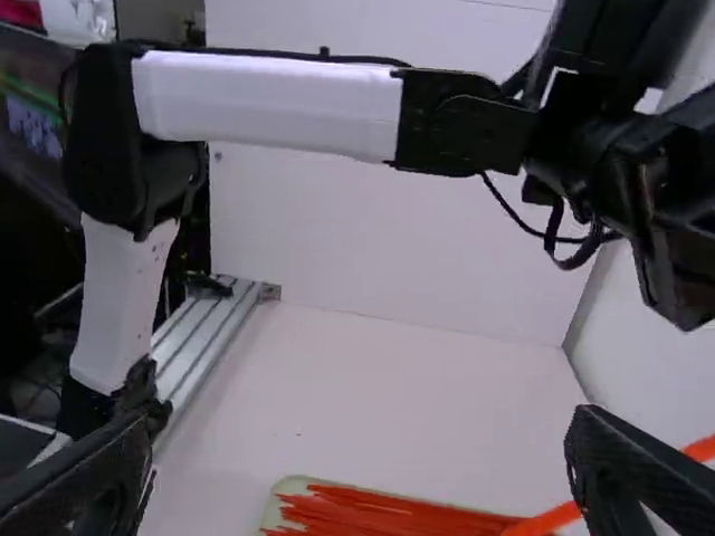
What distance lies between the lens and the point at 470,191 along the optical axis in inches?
32.17

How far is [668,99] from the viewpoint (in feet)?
2.369

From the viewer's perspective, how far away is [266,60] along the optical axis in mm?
269

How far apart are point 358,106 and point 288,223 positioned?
25.18 inches

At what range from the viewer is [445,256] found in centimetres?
87.8

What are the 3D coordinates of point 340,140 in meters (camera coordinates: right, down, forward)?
(-0.012, -0.083, 0.273)

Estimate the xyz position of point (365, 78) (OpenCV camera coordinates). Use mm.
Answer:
(4, -113, 254)

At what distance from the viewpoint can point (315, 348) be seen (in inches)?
32.87

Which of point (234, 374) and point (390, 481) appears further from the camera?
point (234, 374)

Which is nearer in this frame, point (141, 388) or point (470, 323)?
point (141, 388)

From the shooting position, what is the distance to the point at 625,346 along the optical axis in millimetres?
748

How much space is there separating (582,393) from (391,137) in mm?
751

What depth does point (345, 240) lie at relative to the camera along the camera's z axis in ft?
2.906

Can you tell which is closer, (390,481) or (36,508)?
(36,508)

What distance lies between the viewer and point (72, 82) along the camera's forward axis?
0.945 feet

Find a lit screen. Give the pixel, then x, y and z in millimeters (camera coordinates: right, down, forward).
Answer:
[29,124], at (-652, -295, 858)

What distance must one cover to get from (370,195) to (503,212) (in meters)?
0.254

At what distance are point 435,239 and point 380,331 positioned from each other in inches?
8.67
